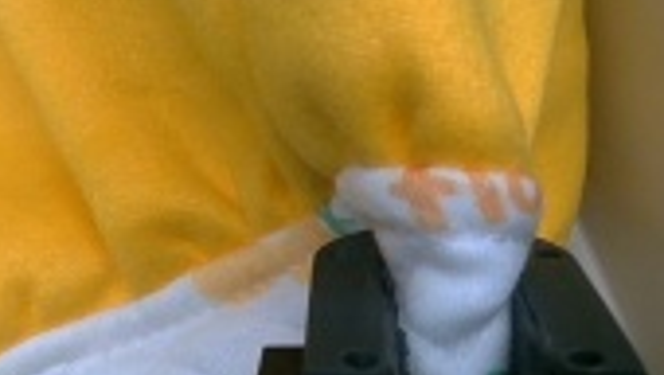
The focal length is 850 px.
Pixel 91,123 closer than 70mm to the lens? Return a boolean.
false
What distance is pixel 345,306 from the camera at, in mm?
85mm.
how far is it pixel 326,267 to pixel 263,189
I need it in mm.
I'd say 28mm.
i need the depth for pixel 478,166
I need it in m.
About 0.081m.
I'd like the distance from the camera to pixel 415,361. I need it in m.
Roughly 0.085m from the viewpoint.
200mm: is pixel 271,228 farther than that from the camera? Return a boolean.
false
